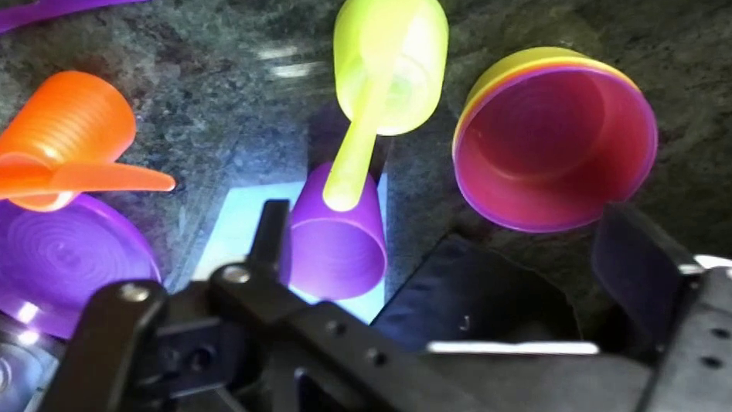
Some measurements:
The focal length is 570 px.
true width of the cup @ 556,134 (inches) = 4.9
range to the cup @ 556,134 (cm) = 39.2
